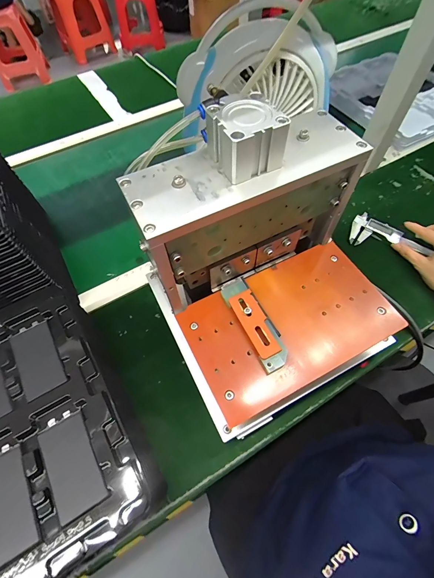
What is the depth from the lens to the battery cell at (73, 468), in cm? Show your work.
Edge pixels: (56, 423), (87, 511)
Physical size across the line of sight ≈ 8.8 cm
Size in pixels = √((87 - 56)² + (511 - 423)²) = 93 px
Focal length ≈ 290 px
Distance = focal length × physical size / size in pixels = 290 × 8.8 / 93 = 27.4 cm
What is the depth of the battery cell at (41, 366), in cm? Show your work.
Edge pixels: (26, 329), (48, 392)
Physical size across the line of sight ≈ 7.5 cm
Size in pixels = √((48 - 26)² + (392 - 329)²) = 67 px
Distance = focal length × physical size / size in pixels = 290 × 7.5 / 67 = 32.5 cm
